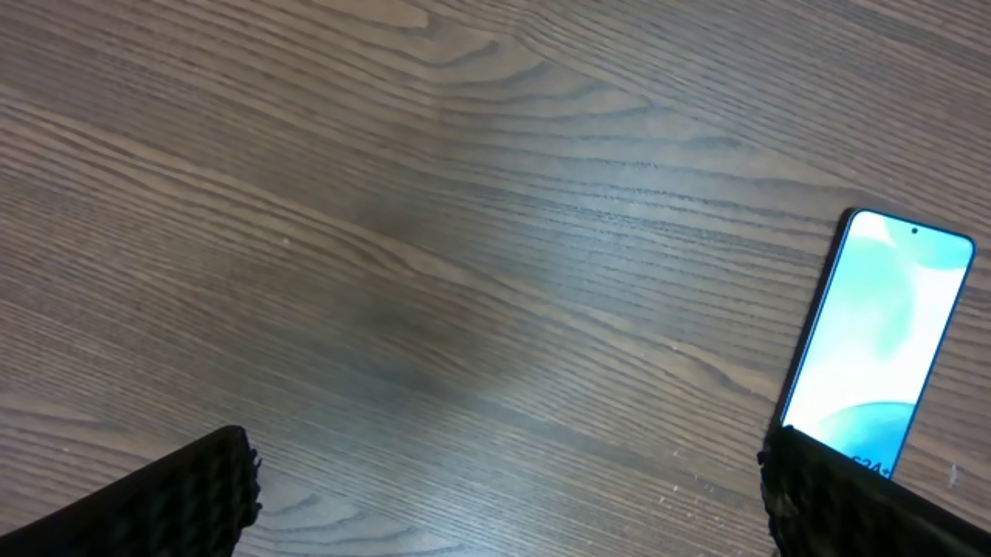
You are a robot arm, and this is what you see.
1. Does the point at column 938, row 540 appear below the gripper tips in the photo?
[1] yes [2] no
[1]
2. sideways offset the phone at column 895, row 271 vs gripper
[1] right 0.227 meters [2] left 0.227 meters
[1]
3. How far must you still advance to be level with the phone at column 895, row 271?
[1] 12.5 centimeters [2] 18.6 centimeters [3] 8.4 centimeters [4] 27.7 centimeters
[2]
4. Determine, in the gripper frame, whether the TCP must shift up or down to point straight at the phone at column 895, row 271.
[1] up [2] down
[2]
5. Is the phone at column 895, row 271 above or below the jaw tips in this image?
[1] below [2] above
[2]
